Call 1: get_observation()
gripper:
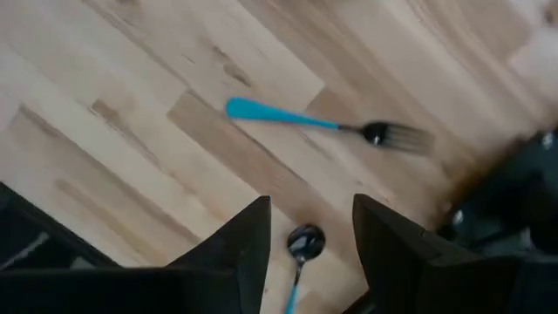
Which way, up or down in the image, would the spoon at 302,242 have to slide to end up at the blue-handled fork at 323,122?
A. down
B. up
B. up
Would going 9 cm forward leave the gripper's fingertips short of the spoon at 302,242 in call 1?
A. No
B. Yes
B. Yes
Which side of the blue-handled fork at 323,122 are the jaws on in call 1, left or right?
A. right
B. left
B. left
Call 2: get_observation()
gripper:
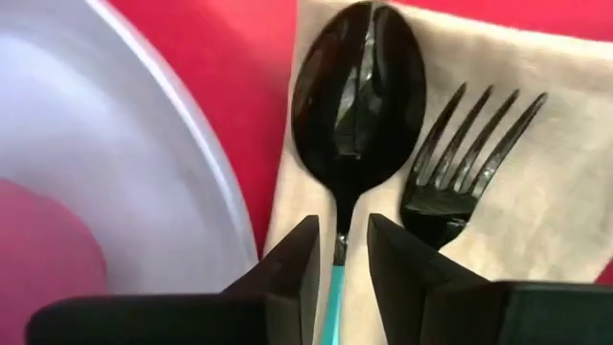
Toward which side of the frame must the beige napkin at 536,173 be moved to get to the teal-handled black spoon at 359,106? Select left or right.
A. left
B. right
A. left
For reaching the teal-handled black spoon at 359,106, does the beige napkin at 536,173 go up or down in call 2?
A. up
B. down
A. up
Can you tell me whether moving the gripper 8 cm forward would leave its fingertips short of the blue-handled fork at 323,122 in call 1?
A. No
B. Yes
B. Yes
